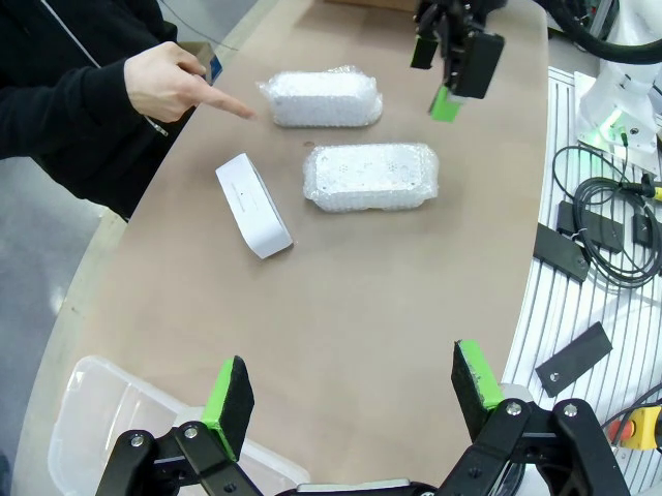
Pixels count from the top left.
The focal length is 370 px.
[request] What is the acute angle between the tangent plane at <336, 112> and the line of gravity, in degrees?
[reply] 0°
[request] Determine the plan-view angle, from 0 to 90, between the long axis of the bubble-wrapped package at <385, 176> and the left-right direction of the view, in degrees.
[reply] 0°
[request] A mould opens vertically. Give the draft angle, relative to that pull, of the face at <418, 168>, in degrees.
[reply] 82°
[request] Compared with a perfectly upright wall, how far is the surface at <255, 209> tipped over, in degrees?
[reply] 88°
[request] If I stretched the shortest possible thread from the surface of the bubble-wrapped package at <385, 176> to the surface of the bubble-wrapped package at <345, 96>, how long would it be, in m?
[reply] 0.067 metres
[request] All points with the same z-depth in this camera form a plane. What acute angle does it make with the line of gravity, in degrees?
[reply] 68°
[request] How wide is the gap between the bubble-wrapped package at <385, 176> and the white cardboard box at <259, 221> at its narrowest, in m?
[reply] 0.044 metres
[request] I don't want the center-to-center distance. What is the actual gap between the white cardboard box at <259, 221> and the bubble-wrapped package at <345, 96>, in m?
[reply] 0.095 metres
